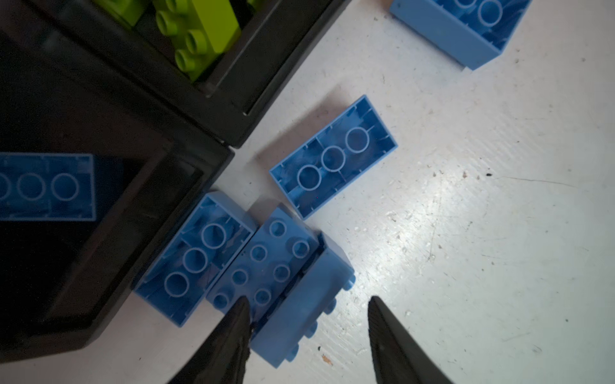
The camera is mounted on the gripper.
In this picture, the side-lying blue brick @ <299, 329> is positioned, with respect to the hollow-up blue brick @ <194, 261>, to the right.
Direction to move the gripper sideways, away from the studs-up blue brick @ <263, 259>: right.
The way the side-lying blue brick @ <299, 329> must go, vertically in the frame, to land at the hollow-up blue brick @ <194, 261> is up.
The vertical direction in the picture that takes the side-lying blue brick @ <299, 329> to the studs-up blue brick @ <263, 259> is up.
